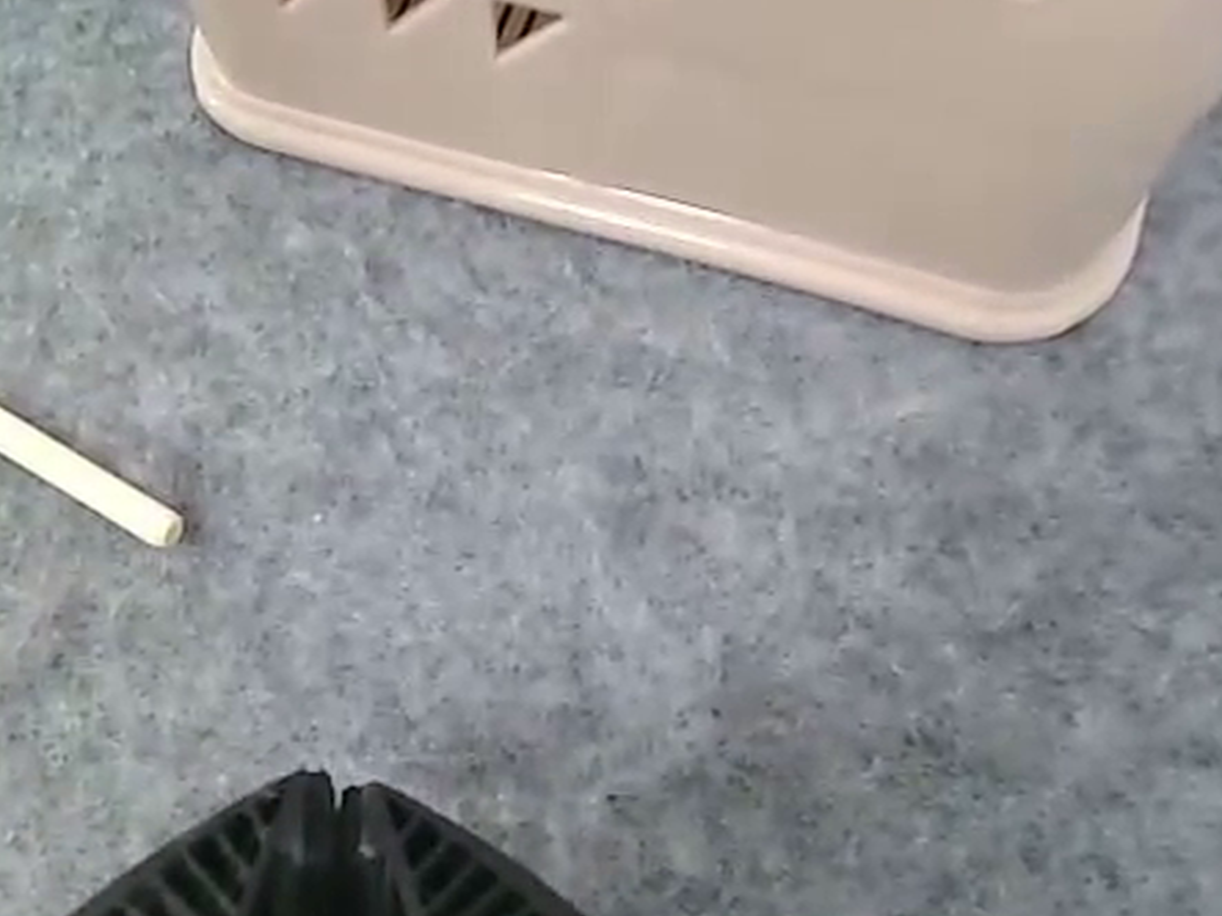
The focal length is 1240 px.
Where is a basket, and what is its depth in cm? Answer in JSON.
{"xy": [688, 117], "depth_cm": 16.2}
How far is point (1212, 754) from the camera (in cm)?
15.4
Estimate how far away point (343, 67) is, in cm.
17.9
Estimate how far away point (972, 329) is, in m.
0.17
